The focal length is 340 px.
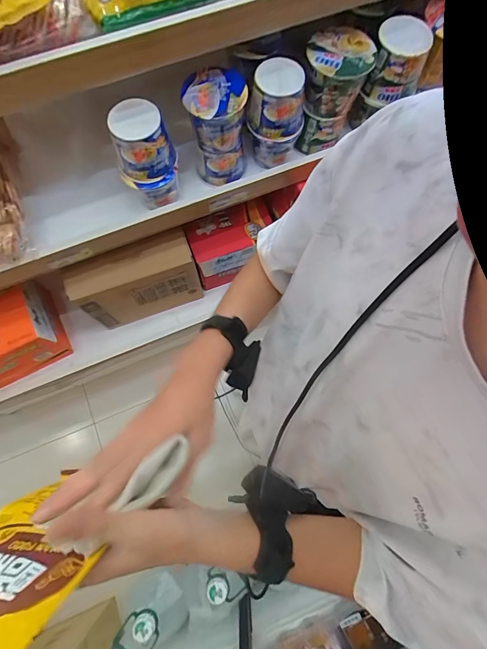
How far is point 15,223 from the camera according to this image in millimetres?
769

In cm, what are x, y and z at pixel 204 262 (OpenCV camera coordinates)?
(-11.8, -18.6, 103.5)

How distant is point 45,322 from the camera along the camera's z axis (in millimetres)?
1050

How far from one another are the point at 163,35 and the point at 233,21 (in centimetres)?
13.1

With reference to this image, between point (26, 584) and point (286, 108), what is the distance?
0.84 metres

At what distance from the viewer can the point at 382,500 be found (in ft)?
1.00

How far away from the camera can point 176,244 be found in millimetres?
959

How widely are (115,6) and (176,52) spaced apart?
116mm

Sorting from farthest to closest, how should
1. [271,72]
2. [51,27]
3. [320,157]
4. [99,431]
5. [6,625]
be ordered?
1. [99,431]
2. [320,157]
3. [271,72]
4. [51,27]
5. [6,625]

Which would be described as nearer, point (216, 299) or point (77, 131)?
point (77, 131)

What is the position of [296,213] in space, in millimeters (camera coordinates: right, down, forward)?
(59, -123, 381)

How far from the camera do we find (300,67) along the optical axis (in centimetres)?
71.2

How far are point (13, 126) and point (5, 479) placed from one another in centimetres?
142.5

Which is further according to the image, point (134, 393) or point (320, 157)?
point (134, 393)

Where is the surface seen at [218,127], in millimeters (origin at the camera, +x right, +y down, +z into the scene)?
(-51, -405, 706)

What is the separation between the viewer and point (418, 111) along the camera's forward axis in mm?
255

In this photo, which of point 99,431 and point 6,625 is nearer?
point 6,625

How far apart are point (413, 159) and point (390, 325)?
0.12 meters

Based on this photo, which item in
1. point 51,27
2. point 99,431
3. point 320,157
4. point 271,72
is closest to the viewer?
point 51,27

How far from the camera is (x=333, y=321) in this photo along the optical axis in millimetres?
323

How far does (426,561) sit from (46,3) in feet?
2.86

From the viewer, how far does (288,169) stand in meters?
0.85

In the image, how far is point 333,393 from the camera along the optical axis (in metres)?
0.33
